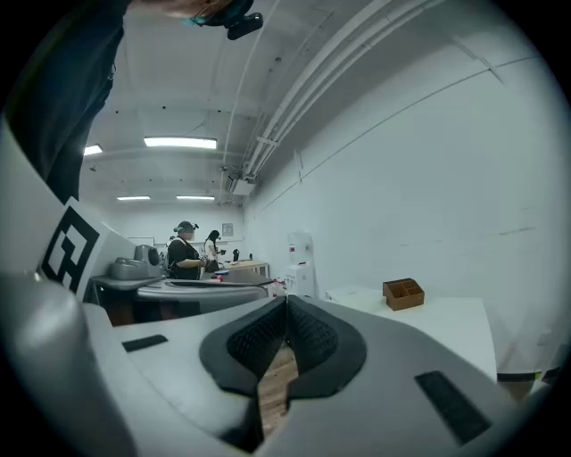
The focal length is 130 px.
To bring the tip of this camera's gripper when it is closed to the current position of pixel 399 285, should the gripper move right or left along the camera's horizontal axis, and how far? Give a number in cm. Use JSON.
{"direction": "right", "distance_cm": 67.8}

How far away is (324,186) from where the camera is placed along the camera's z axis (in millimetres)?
1623

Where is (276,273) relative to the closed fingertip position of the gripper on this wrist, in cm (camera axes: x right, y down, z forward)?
(-21.1, 95.3, 276.8)

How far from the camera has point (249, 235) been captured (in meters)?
4.71

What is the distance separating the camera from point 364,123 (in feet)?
3.47

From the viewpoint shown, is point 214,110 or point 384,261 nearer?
point 384,261

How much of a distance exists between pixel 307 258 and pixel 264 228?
71.93 inches

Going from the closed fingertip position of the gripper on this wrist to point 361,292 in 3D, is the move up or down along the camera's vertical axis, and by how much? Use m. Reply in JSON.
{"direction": "down", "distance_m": 0.399}

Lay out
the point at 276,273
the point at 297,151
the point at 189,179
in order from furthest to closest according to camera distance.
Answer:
the point at 189,179 > the point at 276,273 > the point at 297,151

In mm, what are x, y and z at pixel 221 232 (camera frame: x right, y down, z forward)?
(-2543, 182, 5031)

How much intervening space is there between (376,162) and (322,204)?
0.79 m

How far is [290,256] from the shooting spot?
73.72 inches

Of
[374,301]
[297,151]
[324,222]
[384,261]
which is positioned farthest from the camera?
[297,151]

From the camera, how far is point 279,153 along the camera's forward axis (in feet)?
8.66

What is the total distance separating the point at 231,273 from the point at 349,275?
1733 millimetres

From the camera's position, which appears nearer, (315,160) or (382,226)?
(382,226)

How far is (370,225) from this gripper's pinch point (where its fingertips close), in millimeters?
1280

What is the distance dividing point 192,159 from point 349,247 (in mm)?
3837

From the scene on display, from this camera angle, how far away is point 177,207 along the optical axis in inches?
168.25

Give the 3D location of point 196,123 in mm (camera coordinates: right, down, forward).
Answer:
(-1762, -2060, 1973)

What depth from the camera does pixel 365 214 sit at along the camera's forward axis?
1.16m

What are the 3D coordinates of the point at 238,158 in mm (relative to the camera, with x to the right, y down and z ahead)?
(-1216, -1785, 3135)

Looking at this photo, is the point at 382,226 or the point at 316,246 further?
the point at 316,246

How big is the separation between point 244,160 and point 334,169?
7.601 feet

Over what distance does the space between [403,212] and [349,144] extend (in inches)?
36.08

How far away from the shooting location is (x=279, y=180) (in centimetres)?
266.3

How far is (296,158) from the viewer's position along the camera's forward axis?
2.08 m
